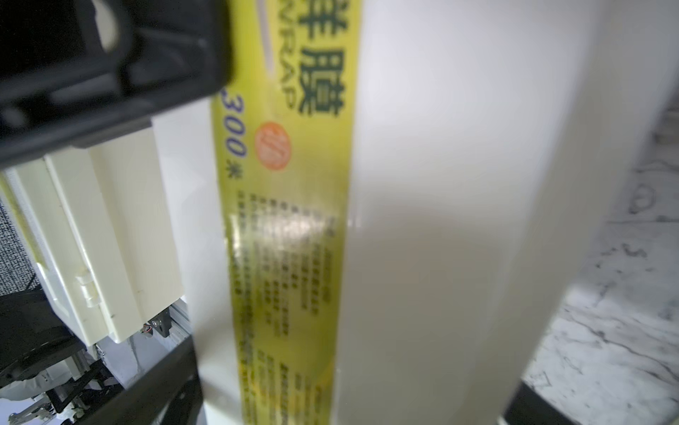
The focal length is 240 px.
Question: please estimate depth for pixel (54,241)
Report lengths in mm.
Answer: Approx. 165 mm

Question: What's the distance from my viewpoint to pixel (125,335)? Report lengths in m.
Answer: Approx. 0.216 m

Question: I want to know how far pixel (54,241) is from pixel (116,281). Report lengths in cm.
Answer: Approx. 5.1 cm

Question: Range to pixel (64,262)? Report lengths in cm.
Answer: Approx. 17.2 cm

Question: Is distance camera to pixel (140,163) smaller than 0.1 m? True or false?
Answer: False

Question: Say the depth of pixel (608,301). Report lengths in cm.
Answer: Approx. 9.8 cm

